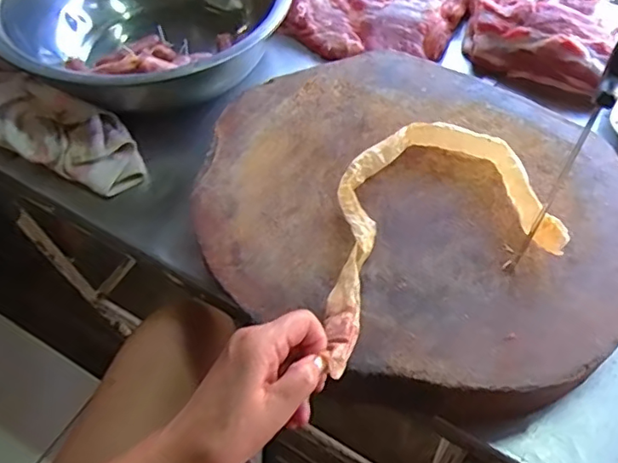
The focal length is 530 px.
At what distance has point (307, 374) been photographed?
391 mm

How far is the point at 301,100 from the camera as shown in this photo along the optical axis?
24.04 inches

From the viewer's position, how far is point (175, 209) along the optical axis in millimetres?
650

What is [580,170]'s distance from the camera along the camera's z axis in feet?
1.749

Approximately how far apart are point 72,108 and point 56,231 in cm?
69.3

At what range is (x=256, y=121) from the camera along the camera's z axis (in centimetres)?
59.7

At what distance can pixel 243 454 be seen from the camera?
0.375 metres

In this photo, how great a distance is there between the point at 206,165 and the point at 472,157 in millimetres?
280

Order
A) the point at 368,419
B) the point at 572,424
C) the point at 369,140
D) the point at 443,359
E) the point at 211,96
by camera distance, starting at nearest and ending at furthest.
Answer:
1. the point at 443,359
2. the point at 572,424
3. the point at 369,140
4. the point at 211,96
5. the point at 368,419

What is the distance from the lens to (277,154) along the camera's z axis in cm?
57.3

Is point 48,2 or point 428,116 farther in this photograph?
point 48,2

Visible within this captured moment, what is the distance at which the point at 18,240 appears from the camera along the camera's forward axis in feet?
4.376

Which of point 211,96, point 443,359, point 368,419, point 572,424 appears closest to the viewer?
point 443,359

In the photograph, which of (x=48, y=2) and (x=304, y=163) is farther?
(x=48, y=2)

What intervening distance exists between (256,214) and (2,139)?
1.217 ft

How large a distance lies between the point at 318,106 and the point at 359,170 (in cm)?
12.3

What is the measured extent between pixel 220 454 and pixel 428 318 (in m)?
0.194

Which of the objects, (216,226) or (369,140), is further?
(369,140)

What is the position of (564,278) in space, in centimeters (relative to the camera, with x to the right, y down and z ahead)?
(23.5, 4.4, 46.9)

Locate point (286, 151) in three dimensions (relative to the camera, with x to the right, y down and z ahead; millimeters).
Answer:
(-22, -88, 574)

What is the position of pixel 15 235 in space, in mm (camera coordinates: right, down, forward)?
(-633, -7, 1310)

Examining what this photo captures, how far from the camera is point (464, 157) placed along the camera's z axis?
55.3 cm

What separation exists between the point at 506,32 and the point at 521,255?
0.392m
